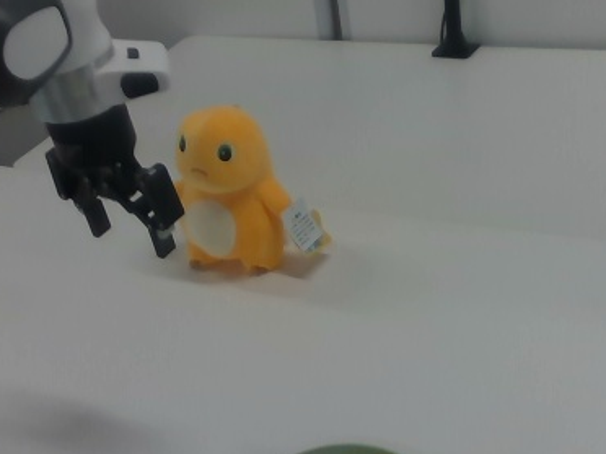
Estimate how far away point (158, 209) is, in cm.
92.4
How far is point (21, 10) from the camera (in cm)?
75.5
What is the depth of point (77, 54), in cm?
84.2
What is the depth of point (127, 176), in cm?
92.6
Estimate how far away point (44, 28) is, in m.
0.774
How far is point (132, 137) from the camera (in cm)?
92.9
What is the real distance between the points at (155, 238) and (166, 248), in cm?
1.5
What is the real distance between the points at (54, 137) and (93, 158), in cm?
4.0
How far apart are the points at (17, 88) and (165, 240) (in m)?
0.244
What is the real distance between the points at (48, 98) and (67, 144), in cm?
5.3
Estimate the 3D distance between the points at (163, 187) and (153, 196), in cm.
1.6
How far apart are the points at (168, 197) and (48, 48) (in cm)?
20.0
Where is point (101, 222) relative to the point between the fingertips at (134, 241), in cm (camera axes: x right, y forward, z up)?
-3.7, 1.7, 2.1
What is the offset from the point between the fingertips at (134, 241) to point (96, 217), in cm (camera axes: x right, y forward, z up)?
-4.0, 1.0, 2.5
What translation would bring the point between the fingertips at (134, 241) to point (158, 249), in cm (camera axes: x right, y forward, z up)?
3.1, -4.0, -0.9
